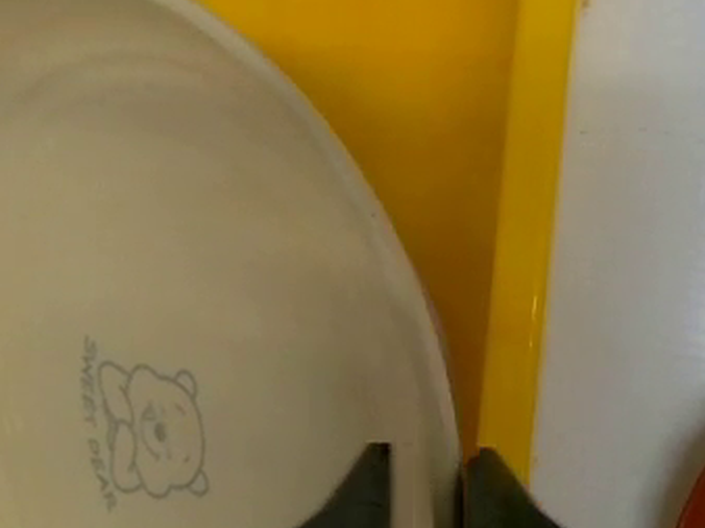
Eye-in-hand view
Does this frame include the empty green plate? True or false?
false
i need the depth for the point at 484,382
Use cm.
18.0 cm
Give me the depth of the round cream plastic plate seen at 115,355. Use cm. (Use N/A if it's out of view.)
20.8 cm
